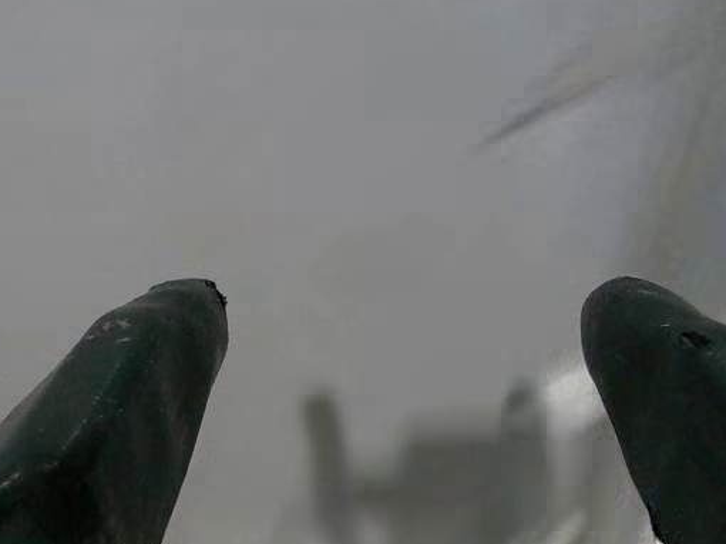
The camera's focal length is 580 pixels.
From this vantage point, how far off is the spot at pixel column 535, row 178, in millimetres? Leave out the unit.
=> 173
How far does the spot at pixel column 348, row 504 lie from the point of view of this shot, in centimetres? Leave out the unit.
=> 30.6
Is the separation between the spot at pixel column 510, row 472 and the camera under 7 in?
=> Nope
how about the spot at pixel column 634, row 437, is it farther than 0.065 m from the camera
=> Yep
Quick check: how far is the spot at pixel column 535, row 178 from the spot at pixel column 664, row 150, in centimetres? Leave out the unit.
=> 3.5
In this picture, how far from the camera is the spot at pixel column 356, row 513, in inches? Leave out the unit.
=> 12.2
